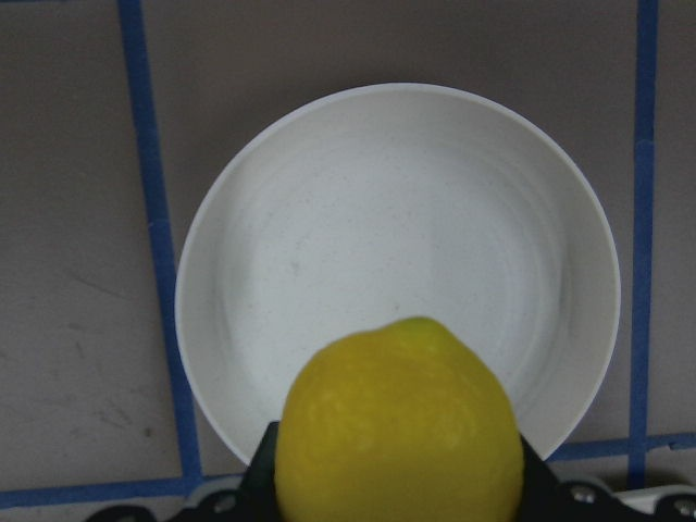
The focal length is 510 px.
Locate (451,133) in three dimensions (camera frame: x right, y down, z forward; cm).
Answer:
(4.8, -6.0, 23.8)

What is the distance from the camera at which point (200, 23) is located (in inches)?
9.05

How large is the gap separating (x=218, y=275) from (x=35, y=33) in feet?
0.444

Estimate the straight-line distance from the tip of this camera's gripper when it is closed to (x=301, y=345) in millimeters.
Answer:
102

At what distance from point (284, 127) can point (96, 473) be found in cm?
20.2

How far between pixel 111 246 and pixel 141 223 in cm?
1.9

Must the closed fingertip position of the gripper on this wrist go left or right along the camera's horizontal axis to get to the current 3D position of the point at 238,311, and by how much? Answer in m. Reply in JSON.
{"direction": "left", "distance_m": 0.066}

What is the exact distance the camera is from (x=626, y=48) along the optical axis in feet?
0.805

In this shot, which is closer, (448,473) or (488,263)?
(448,473)

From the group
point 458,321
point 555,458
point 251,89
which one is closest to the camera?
point 251,89

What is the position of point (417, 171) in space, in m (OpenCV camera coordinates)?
(0.032, -0.043, 0.245)

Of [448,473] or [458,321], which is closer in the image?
[448,473]

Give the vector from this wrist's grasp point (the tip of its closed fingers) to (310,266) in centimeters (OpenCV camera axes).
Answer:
(-3.1, -5.5, 9.0)

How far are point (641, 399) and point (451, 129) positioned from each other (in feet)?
0.600

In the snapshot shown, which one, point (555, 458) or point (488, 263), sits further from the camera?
point (555, 458)

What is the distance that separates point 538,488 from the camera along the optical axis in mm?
116

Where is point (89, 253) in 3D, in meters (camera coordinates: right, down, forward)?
(-0.125, -0.003, 0.243)

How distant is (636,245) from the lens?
0.262 m

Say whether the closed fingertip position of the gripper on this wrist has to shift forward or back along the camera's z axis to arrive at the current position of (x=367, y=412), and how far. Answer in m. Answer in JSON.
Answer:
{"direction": "back", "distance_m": 0.037}

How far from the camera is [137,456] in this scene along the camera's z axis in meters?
0.262

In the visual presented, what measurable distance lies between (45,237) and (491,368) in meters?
0.230

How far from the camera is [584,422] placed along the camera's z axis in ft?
0.912

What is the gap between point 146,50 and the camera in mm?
230

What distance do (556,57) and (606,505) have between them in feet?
0.685

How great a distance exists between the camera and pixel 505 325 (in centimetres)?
26.1

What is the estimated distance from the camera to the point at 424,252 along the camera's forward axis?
0.828ft

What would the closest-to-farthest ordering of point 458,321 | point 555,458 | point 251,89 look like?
point 251,89, point 458,321, point 555,458
